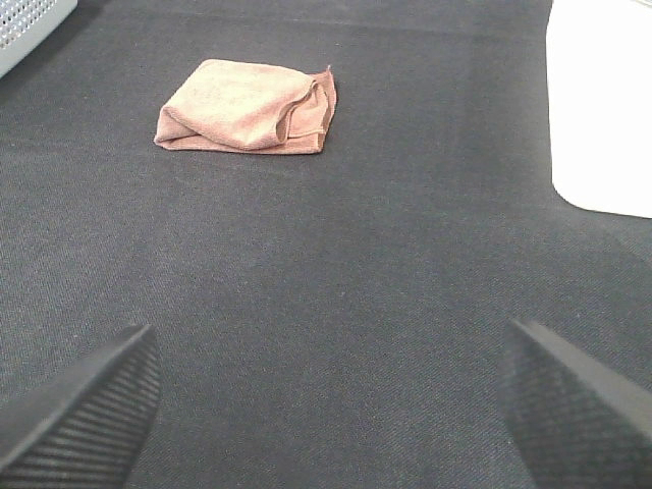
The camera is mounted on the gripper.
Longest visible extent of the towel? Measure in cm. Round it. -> Roughly 18 centimeters at its longest.
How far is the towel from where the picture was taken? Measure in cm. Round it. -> Its depth is about 54 centimeters.
